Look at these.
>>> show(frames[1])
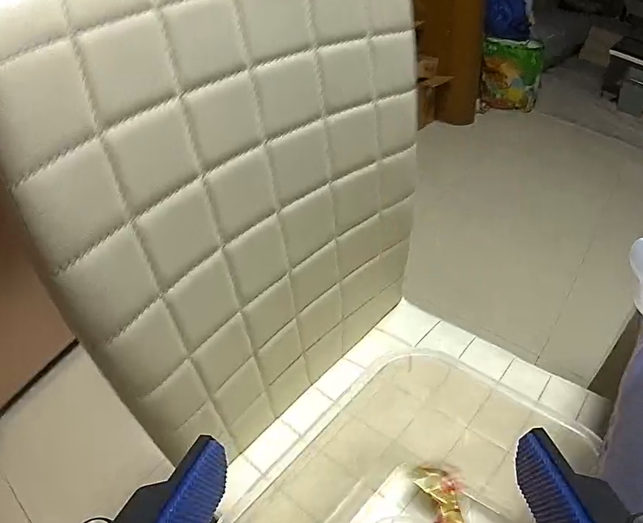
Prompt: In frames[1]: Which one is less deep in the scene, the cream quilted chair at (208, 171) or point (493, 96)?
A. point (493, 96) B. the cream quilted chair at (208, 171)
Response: B

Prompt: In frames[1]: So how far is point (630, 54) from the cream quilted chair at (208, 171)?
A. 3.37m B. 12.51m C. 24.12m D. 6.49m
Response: A

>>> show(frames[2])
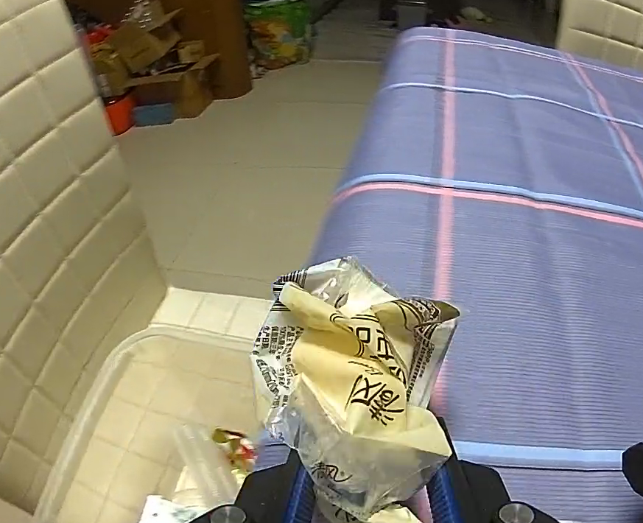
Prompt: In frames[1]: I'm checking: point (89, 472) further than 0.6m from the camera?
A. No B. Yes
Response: B

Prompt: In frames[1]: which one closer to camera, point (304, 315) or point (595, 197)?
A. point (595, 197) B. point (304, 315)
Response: B

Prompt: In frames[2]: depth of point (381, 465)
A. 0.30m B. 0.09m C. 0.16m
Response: B

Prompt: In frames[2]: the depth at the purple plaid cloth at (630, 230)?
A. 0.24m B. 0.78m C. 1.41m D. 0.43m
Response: A

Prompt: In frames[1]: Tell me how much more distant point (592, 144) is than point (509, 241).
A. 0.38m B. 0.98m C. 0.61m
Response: C

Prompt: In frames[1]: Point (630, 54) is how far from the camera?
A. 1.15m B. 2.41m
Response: B

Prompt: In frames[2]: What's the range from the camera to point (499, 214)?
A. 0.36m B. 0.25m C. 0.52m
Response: B

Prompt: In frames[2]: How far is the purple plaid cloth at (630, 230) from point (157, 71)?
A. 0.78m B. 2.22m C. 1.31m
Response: B

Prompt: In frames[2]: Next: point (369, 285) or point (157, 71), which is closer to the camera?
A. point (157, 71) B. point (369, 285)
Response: B

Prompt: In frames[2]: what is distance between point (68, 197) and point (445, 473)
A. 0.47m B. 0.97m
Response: A

